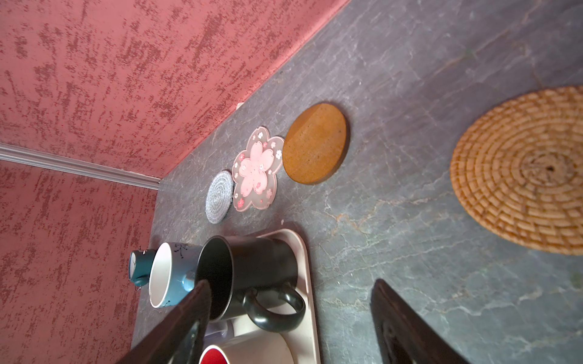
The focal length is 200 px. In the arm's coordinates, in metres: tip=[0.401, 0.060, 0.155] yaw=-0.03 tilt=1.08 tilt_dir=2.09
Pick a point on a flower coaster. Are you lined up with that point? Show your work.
Flower coaster: at (257, 170)
Spot straight below the gripper: (396, 282)
Gap right in the picture ≈ -0.205 m
Gap up in the picture ≈ 0.164 m
Picture right, in the arm's axes = (cos(yaw), sin(yaw)) = (cos(-0.03), sin(-0.03)) = (1.000, -0.030)
Picture up, in the arm's axes = (-sin(yaw), cos(yaw)) = (0.030, 1.000)
Move = gap right * picture right + gap up * picture up = -0.205 * (1.000, -0.030) + 0.164 * (0.030, 1.000) = (-0.200, 0.170) m
Goal = tip + move = (0.401, 0.060) + (-0.200, 0.170) = (0.201, 0.230) m
Distance to move = sqrt((-0.200)^2 + 0.170^2) = 0.262 m
Lined up (within 0.02 m)? 0.262 >= 0.02, so no
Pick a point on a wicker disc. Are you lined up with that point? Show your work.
Wicker disc: at (520, 170)
Spot straight below the gripper: (396, 282)
Gap right in the picture ≈ 0.100 m
Gap up in the picture ≈ 0.074 m
Picture right, in the arm's axes = (cos(yaw), sin(yaw)) = (cos(-0.03), sin(-0.03)) = (1.000, -0.030)
Picture up, in the arm's axes = (-sin(yaw), cos(yaw)) = (0.030, 1.000)
Move = gap right * picture right + gap up * picture up = 0.100 * (1.000, -0.030) + 0.074 * (0.030, 1.000) = (0.102, 0.071) m
Goal = tip + move = (0.401, 0.060) + (0.102, 0.071) = (0.503, 0.131) m
Distance to move = sqrt(0.102^2 + 0.071^2) = 0.124 m
Lined up (within 0.02 m)? 0.124 >= 0.02, so no
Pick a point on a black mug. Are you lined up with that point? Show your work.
Black mug: at (265, 264)
Spot straight below the gripper: (396, 282)
Gap right in the picture ≈ -0.115 m
Gap up in the picture ≈ 0.014 m
Picture right, in the arm's axes = (cos(yaw), sin(yaw)) = (cos(-0.03), sin(-0.03)) = (1.000, -0.030)
Picture up, in the arm's axes = (-sin(yaw), cos(yaw)) = (0.030, 1.000)
Move = gap right * picture right + gap up * picture up = -0.115 * (1.000, -0.030) + 0.014 * (0.030, 1.000) = (-0.115, 0.017) m
Goal = tip + move = (0.401, 0.060) + (-0.115, 0.017) = (0.286, 0.077) m
Distance to move = sqrt((-0.115)^2 + 0.017^2) = 0.116 m
Lined up (within 0.02 m)? 0.116 >= 0.02, so no
